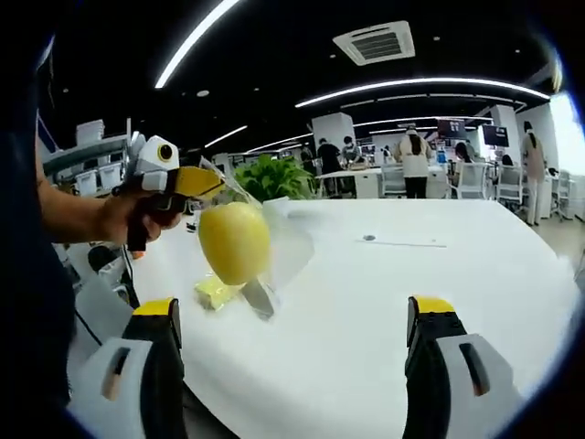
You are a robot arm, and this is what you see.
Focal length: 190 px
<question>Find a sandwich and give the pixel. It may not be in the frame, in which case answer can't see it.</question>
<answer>can't see it</answer>
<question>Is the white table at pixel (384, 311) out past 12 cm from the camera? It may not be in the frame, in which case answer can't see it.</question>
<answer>Yes</answer>
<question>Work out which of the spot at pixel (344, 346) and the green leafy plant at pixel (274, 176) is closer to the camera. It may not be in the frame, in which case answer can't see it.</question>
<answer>It's the spot at pixel (344, 346).</answer>
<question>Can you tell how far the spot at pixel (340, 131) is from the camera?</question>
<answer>499.6 cm, roughly.</answer>
